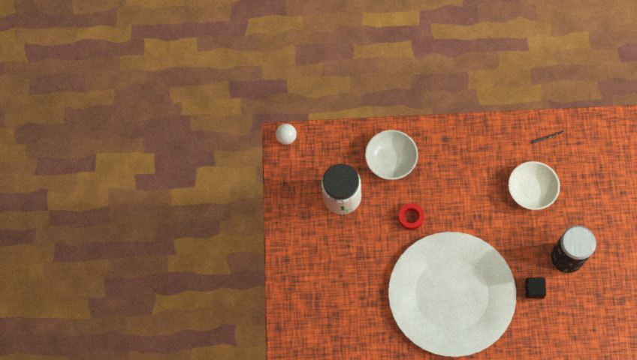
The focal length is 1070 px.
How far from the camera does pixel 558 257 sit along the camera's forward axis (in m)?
2.06

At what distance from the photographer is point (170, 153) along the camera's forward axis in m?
3.16

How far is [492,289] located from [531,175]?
0.834ft

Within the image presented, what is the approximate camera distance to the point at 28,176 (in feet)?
10.37

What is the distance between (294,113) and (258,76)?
6.53 inches

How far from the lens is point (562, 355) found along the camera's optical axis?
206.0cm

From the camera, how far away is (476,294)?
6.892ft

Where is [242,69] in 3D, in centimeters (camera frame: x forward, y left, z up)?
(323.7, 23.2, 33.7)

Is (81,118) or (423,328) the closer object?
(423,328)

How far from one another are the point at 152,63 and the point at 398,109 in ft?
2.50

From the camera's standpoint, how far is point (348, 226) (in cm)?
216.0

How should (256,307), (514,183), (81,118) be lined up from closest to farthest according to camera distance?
1. (514,183)
2. (256,307)
3. (81,118)

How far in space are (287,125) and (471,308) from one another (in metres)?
0.53

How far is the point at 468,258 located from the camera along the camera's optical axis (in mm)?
2121

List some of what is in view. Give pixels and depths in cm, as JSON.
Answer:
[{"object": "ball", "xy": [285, 133], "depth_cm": 218.3}, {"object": "block", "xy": [535, 288], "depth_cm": 206.8}]

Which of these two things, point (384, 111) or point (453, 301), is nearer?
point (453, 301)

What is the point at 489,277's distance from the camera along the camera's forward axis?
82.94 inches

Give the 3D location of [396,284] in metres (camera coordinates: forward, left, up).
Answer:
(2.105, -0.154, -0.207)
